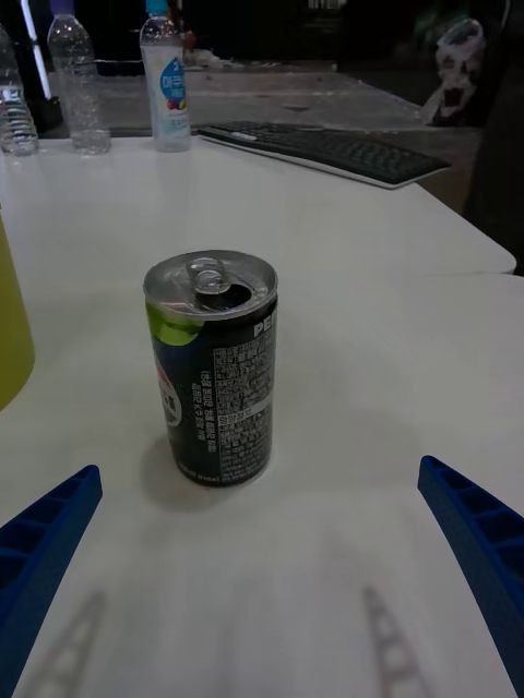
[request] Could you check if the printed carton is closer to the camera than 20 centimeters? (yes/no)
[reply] I can't tell, because I don't see any printed carton.
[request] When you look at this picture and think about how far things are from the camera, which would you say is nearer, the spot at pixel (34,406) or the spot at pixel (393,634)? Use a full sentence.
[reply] Of the spot at pixel (34,406) and the spot at pixel (393,634), the shallower in depth is the spot at pixel (393,634).
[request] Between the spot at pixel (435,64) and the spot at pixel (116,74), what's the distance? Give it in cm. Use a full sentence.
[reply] The spot at pixel (435,64) and the spot at pixel (116,74) are 341.9 centimeters apart.
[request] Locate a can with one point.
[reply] (213,371)
